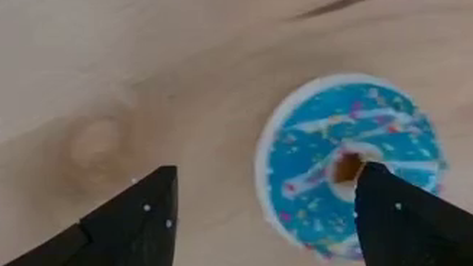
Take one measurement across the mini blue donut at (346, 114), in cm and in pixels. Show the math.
Actual span ≈ 4.8 cm
Edges: (270, 223), (412, 102)
Apparent span = sqrt((412 - 270)^2 + (223 - 102)^2) = 187 px
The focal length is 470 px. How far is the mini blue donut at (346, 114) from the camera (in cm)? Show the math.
Depth = focal length * actual span / apparent span = 470 * 4.8 / 187 = 12.1 cm
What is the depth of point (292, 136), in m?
0.117
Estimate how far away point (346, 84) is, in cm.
11.8
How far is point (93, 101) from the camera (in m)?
0.127
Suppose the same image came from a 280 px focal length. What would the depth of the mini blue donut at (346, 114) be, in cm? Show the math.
Depth = focal length * actual span / apparent span = 280 * 4.8 / 187 = 7.2 cm
